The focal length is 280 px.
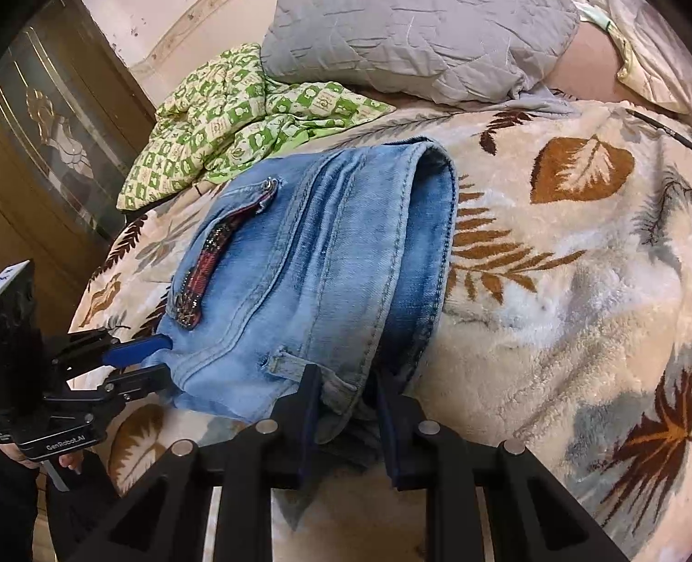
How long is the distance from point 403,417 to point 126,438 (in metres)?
0.271

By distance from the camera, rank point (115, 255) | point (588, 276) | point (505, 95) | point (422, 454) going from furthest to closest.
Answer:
1. point (115, 255)
2. point (505, 95)
3. point (588, 276)
4. point (422, 454)

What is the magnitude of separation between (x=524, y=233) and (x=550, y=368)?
0.104 m

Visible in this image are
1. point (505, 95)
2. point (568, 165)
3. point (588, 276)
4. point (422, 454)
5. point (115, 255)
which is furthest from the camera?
point (115, 255)

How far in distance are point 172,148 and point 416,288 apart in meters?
0.622

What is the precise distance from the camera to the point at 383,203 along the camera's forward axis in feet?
0.434

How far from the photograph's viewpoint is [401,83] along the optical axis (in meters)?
0.341

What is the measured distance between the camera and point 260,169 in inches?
8.32

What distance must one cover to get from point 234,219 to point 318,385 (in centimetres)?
12.5

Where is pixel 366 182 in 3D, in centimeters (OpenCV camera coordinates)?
(1.1, -5.2, 14.3)

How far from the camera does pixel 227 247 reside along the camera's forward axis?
0.170m

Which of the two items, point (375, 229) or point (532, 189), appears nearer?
point (375, 229)

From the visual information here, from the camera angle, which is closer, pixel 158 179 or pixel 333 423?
pixel 333 423

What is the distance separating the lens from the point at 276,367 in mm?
116

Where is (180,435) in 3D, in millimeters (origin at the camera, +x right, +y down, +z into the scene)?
(-124, 112, 160)

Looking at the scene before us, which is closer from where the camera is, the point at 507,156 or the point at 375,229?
the point at 375,229

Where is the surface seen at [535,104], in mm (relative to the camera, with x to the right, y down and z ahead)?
(246, -237, 255)

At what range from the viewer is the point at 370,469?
0.366 feet

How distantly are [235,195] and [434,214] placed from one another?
141 mm

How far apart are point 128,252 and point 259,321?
56.0 centimetres

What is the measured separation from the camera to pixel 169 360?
148 mm

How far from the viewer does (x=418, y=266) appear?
5.45 inches

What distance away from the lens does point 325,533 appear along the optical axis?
9.5 centimetres
